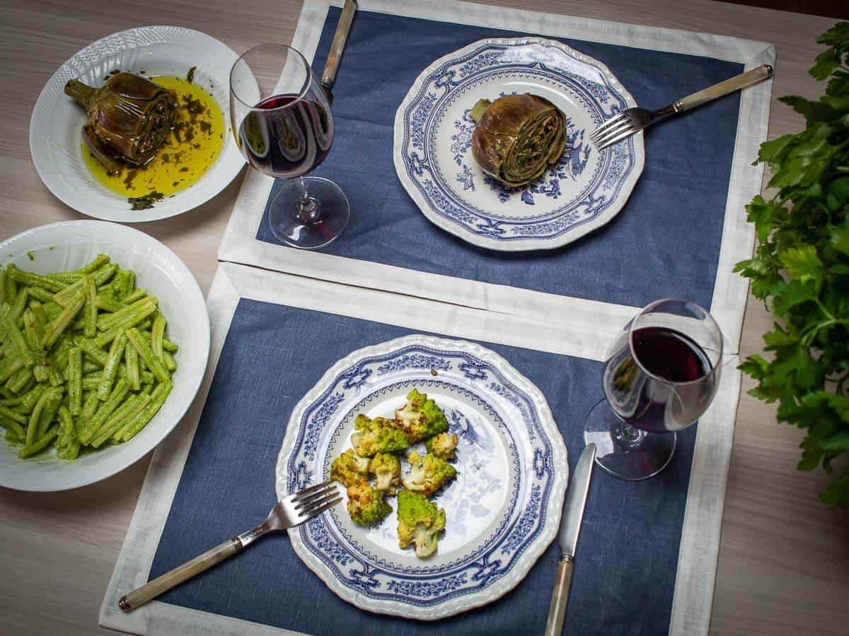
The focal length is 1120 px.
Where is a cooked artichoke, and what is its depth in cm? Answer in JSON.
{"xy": [124, 118], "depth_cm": 105.3}
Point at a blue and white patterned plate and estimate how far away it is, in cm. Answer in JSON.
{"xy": [472, 503], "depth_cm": 93.0}
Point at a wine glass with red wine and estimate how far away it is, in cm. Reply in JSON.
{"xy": [288, 143], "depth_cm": 94.8}
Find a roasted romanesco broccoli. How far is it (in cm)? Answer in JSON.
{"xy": [419, 522], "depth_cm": 90.6}
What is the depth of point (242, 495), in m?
0.961
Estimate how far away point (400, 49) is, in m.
1.127
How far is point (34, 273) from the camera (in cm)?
100.9
